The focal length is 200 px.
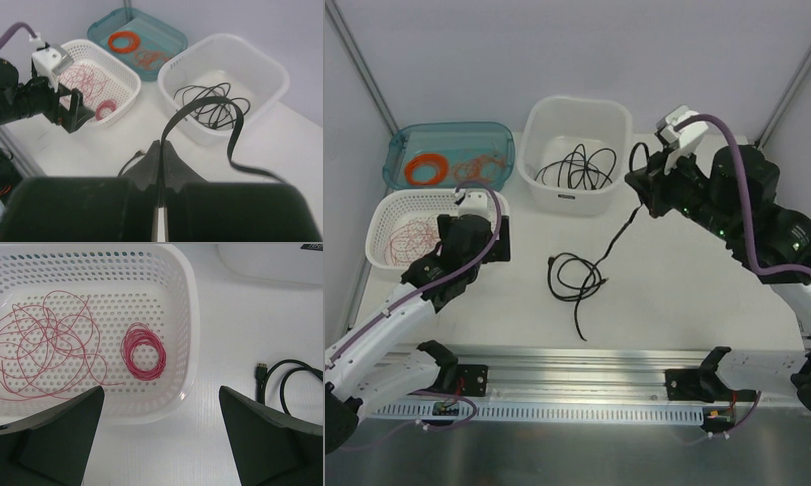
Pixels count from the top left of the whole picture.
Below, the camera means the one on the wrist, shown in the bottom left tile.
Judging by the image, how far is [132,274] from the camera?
0.316 m

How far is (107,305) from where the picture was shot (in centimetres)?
33.4

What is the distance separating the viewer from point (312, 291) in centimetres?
32.4

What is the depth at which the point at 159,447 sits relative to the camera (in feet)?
0.987

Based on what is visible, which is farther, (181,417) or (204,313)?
(204,313)

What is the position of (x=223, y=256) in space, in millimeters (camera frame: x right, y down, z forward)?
(99, -182, 319)

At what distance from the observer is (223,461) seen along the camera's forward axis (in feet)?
0.962

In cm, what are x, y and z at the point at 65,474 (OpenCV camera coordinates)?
(-4.6, 5.1, 9.4)

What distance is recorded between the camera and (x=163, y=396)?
0.294m

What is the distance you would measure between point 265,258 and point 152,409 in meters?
0.254

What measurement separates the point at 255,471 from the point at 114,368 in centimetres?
26.0

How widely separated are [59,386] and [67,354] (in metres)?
0.055

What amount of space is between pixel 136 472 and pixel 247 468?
238mm

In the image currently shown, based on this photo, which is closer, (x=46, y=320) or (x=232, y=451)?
(x=232, y=451)

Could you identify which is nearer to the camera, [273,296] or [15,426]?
[15,426]

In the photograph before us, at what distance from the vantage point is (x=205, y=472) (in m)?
0.292

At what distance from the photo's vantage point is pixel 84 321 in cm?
33.2
